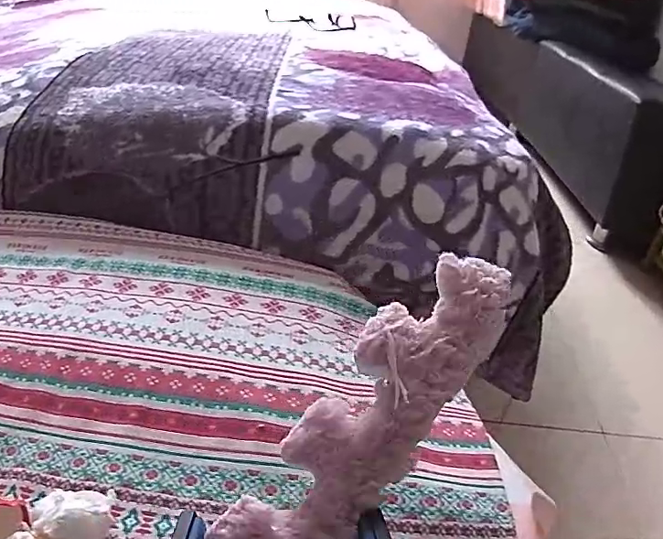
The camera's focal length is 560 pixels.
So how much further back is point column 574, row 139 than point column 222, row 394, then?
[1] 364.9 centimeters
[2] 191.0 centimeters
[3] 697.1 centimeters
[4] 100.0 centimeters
4

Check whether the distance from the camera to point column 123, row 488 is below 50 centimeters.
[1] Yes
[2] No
1

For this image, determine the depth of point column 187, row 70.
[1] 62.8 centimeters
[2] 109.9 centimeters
1

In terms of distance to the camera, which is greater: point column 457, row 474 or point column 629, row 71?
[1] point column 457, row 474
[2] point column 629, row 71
2

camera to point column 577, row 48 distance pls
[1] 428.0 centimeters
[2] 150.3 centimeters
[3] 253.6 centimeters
2

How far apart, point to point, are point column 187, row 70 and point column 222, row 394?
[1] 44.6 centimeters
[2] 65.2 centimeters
1

